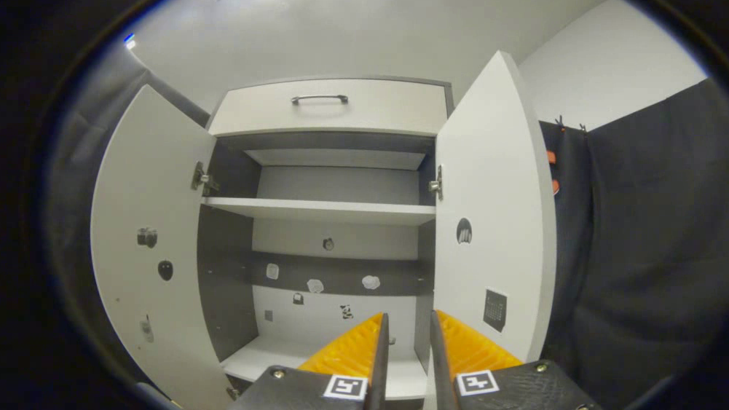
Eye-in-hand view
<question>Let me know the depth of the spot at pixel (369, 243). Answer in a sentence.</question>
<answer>The distance between the lens and the spot at pixel (369, 243) is 65.6 cm.</answer>
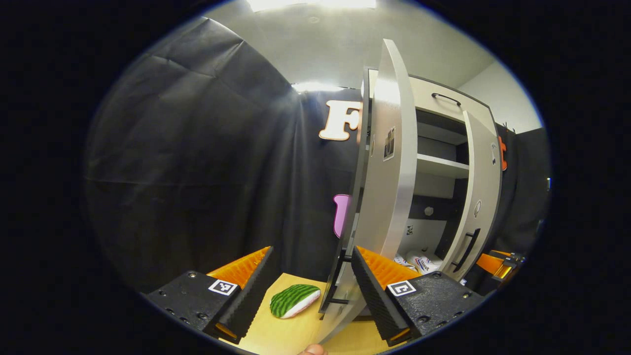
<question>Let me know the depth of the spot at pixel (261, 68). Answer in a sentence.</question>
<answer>The distance between the lens and the spot at pixel (261, 68) is 55.5 cm.</answer>
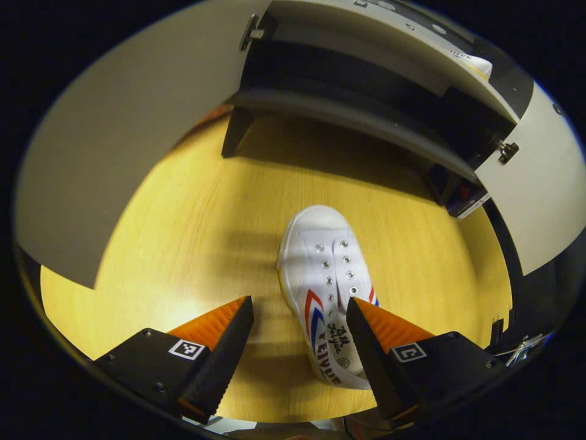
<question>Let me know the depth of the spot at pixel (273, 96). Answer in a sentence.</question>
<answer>The distance between the lens and the spot at pixel (273, 96) is 19.1 cm.</answer>
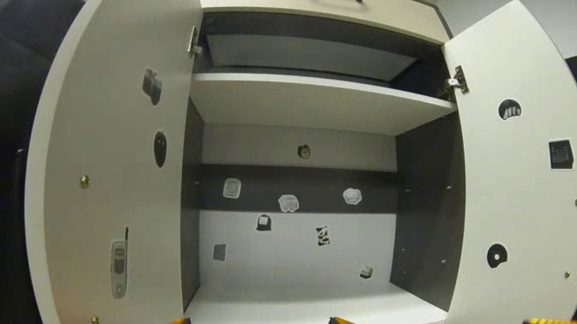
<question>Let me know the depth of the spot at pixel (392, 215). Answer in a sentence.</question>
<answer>The distance between the lens and the spot at pixel (392, 215) is 65.6 cm.</answer>
